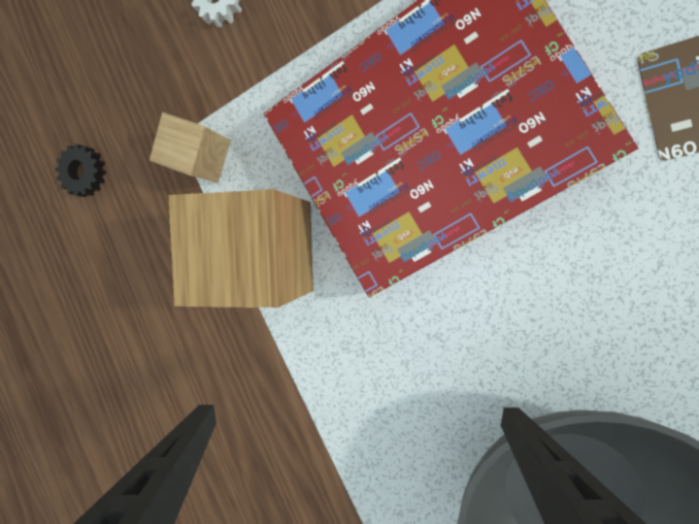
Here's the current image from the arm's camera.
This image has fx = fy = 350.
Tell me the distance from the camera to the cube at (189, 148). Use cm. 19.3
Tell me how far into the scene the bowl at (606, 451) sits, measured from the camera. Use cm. 18.1
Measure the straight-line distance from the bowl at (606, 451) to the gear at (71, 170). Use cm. 36.6
